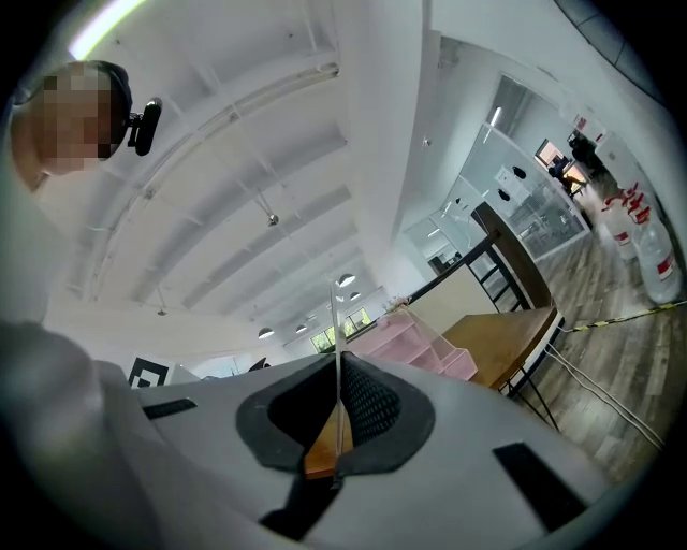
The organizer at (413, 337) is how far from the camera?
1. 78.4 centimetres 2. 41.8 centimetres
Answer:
2.
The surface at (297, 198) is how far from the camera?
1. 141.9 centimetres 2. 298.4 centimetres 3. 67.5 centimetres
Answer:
2.
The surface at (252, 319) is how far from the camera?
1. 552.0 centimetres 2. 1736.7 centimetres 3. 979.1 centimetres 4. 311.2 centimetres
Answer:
1.
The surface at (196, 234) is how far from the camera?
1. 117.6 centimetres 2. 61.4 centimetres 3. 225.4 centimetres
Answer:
3.
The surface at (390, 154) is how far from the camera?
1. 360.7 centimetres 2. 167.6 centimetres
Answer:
2.
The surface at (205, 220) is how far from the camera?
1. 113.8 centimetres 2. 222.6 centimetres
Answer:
2.
